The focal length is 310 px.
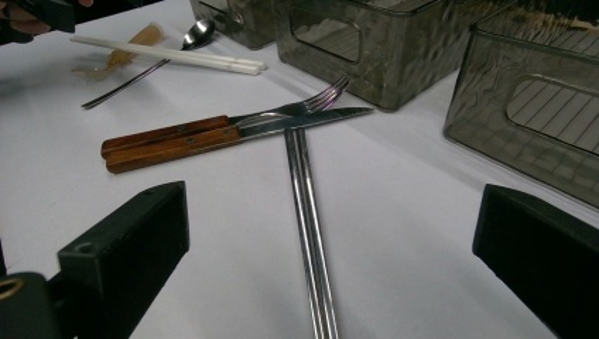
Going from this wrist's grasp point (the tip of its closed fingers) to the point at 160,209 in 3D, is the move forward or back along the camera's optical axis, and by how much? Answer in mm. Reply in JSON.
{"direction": "back", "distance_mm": 36}

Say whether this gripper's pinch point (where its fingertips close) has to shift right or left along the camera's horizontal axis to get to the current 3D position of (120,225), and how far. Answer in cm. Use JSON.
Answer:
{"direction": "left", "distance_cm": 4.8}

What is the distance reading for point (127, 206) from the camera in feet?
0.249

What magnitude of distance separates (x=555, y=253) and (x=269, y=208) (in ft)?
0.467

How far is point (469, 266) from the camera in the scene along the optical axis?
15.2 cm

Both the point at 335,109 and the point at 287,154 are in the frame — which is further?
the point at 335,109

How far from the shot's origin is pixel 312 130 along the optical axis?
0.239 meters

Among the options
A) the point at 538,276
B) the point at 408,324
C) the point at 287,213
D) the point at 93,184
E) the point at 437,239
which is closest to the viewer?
the point at 538,276

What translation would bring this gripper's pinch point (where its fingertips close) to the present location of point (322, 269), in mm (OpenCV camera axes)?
(3, 45, 46)

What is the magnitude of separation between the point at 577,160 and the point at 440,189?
7.2 centimetres

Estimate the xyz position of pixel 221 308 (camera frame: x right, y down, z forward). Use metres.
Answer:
(-0.038, 0.067, 0.148)

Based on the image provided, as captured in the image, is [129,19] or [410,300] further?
[129,19]

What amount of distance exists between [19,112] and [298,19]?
0.947 ft

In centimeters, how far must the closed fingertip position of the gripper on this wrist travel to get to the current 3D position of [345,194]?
8.2

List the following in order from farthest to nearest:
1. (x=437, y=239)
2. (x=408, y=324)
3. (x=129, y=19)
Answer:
(x=129, y=19)
(x=437, y=239)
(x=408, y=324)

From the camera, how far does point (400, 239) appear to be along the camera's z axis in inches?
6.55

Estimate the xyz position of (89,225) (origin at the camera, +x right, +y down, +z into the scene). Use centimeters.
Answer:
(-13.2, 3.5, 19.2)

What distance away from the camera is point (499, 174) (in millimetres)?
194

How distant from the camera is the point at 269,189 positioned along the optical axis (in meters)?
0.199

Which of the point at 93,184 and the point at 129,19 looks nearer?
the point at 93,184

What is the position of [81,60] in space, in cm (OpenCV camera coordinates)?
(-27.0, -13.6, 37.8)

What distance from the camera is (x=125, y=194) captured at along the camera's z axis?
0.209 meters

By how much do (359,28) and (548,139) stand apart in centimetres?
13.8

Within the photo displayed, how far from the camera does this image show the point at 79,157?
243 mm

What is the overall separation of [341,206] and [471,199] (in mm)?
77

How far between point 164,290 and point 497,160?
0.706ft

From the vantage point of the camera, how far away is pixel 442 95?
0.258m
